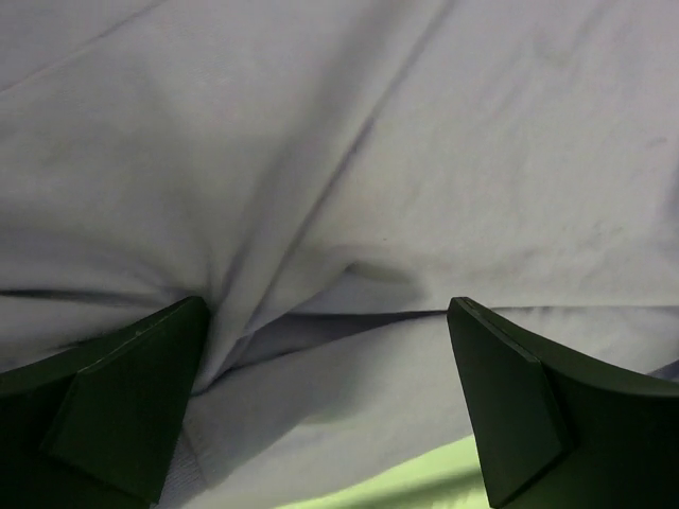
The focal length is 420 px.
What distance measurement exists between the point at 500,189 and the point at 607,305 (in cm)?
11.5

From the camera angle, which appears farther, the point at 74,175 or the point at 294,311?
the point at 294,311

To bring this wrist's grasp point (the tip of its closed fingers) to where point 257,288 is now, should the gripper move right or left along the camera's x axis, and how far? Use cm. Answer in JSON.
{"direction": "left", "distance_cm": 2.5}

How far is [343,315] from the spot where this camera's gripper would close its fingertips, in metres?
0.035

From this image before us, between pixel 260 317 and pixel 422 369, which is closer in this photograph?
pixel 260 317

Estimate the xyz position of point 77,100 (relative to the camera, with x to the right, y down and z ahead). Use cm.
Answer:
(-7.2, -4.3, 11.1)

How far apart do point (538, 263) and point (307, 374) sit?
0.422 ft

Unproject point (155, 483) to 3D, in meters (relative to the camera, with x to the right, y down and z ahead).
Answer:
(-0.050, 0.060, 0.110)

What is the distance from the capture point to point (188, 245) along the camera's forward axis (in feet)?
0.455

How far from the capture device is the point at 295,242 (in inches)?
5.99

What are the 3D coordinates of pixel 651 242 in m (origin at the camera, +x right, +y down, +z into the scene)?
(0.181, -0.011, 0.240)

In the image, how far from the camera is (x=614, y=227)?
0.221 metres

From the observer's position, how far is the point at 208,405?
0.161 metres

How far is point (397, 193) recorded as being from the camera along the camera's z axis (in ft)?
0.527

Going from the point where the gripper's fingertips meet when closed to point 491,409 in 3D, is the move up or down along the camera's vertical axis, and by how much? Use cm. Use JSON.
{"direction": "down", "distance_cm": 2.3}

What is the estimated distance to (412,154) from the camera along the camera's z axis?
0.156 metres

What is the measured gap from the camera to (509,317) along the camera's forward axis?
0.718ft

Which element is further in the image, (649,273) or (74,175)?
(649,273)

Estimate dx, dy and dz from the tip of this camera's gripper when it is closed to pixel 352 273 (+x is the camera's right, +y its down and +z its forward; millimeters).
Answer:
(10, -11, 20)

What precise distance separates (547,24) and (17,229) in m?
0.191

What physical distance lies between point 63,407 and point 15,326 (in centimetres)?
7.2

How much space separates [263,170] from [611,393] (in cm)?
11.3

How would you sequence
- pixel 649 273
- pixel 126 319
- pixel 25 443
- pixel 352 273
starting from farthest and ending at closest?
1. pixel 649 273
2. pixel 352 273
3. pixel 126 319
4. pixel 25 443

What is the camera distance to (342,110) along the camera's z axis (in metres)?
0.138

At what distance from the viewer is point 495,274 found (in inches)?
7.95

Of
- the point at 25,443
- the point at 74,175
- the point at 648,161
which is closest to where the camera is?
the point at 25,443
